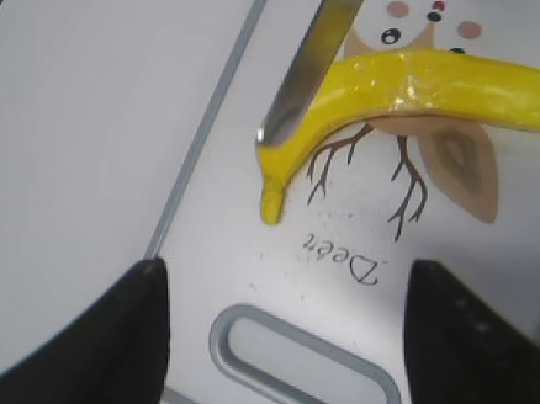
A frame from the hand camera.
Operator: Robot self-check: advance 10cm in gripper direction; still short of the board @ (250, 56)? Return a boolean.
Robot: True
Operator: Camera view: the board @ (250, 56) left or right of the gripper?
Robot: Left
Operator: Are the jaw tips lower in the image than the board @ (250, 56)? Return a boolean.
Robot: True
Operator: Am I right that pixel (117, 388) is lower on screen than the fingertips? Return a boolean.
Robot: True
